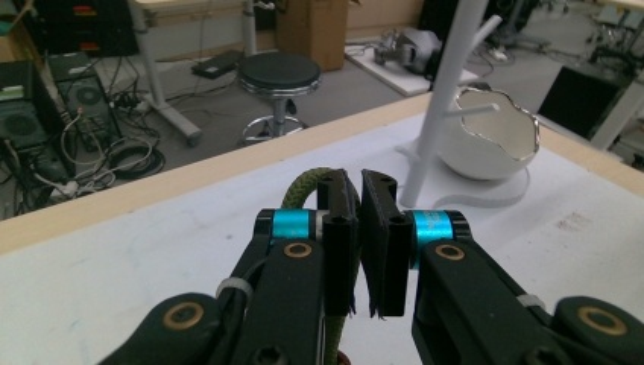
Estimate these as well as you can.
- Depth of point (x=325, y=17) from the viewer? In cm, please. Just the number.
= 216
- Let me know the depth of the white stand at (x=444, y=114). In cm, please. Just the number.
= 32
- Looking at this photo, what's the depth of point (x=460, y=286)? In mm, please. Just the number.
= 60
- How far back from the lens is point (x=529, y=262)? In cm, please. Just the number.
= 36
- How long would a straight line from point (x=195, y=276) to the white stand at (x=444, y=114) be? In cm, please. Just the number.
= 29
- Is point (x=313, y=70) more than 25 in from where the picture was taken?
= Yes
